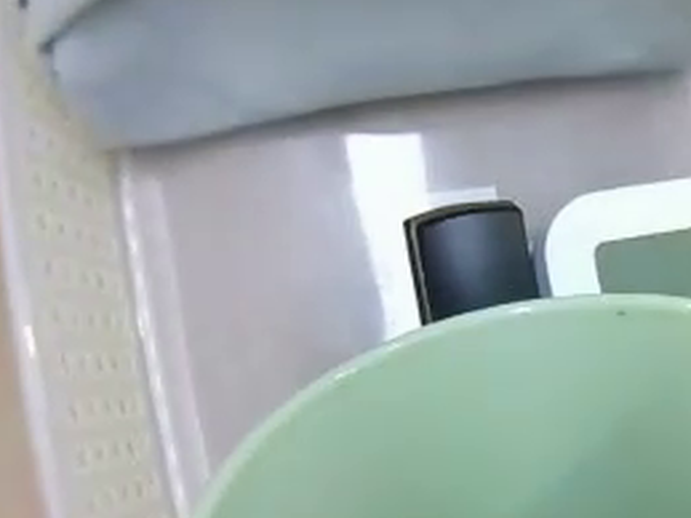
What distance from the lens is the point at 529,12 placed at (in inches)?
9.90

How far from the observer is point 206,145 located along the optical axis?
1.022ft

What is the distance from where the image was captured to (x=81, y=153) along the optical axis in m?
0.294

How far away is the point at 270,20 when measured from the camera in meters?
0.248

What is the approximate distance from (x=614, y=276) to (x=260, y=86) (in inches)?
4.43

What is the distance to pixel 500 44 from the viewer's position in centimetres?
26.6

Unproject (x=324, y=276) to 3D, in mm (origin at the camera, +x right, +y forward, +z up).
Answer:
(-7, 303, -5)

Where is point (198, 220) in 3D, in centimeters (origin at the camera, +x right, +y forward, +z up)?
(-4.7, 30.9, 1.3)

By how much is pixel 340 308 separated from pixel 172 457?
0.233 feet

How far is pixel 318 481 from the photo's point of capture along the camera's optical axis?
0.115 meters

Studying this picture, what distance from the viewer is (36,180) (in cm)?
26.2

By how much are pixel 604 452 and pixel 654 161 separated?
193mm

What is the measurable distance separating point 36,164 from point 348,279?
102 millimetres

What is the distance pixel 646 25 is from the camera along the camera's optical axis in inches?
10.05

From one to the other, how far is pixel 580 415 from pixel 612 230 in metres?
0.130

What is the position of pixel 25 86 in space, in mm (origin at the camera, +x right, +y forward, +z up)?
(-89, 258, 49)

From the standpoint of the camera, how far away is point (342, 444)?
11.7 cm
